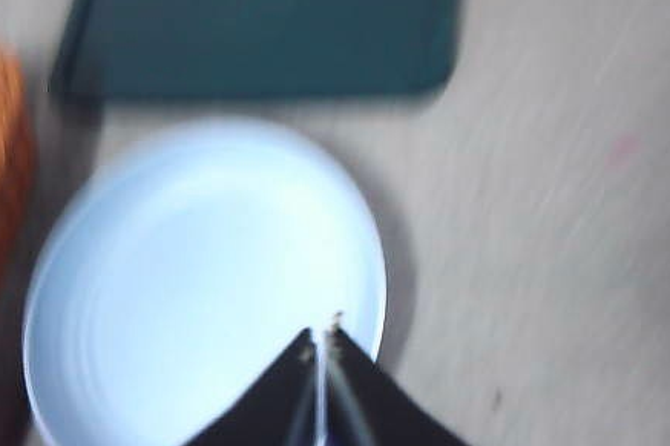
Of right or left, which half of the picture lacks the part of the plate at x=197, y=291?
right
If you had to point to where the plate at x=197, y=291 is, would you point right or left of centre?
left
